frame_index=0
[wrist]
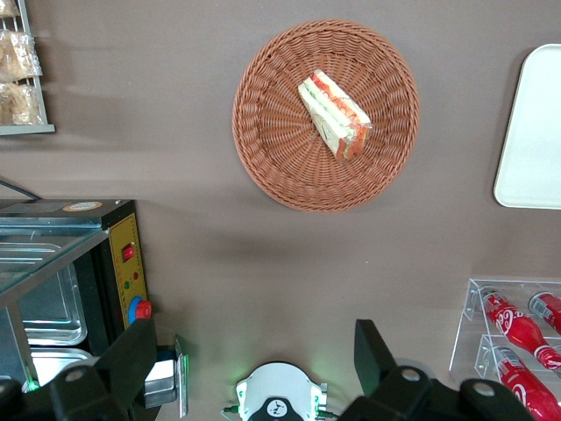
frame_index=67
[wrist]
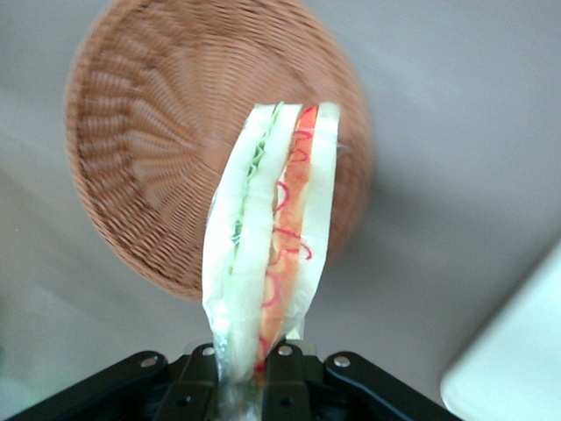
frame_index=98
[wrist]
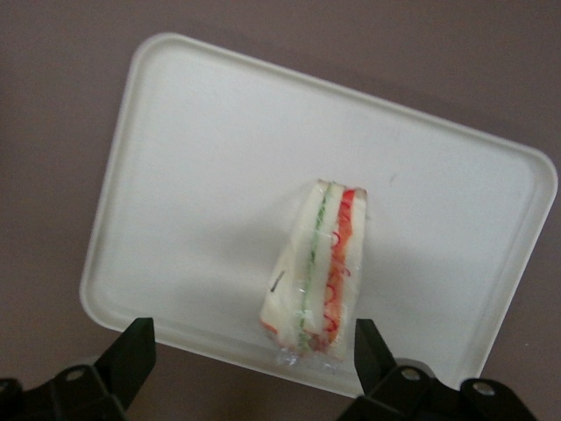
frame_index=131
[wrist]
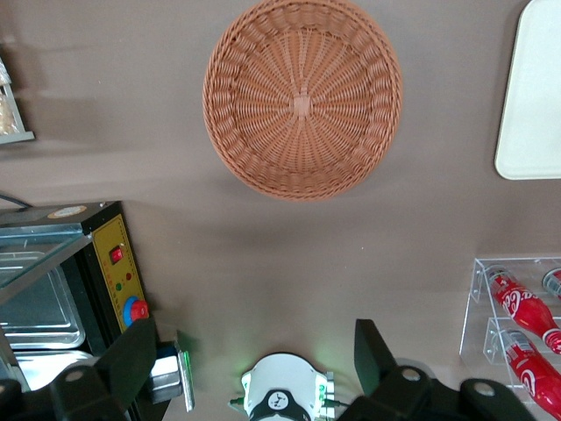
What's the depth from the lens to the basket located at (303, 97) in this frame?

It's about 54 centimetres away.

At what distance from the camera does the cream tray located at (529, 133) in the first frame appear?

The cream tray located at (529, 133) in the first frame sits about 57 centimetres away.

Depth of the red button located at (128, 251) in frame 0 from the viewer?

Approximately 61 centimetres.

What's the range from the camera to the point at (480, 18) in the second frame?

26 centimetres, roughly.

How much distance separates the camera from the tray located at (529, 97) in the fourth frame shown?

The camera is 52 centimetres from the tray located at (529, 97) in the fourth frame shown.

